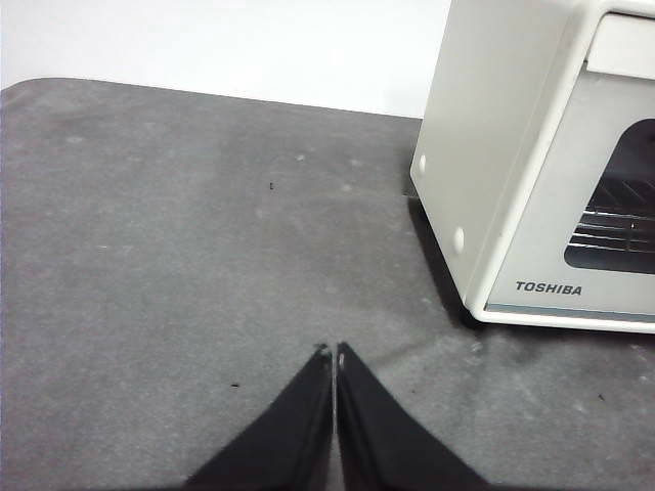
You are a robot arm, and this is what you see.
Q1. Tell me whether the spot at pixel 562,311 is closer to the camera than the spot at pixel 404,466.
A1. no

Q2. Tell me whether the spot at pixel 313,104 is closer to the camera than the spot at pixel 159,451.
A2. no

Q3. Tell me whether the spot at pixel 427,274 is closer to the camera than the spot at pixel 491,64.
A3. no

Q4. Is the spot at pixel 262,76 nearer than 110 cm to the camera or not?
A4. yes

Q5. how far the spot at pixel 427,274 from the spot at pixel 159,451
Use centimetres. Number only.
A5. 22.5

